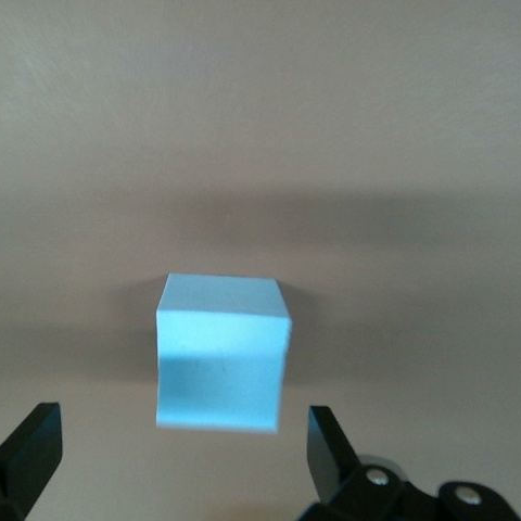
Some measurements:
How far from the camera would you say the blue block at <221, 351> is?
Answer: 7.7 in
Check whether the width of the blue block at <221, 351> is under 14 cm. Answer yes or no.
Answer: Yes
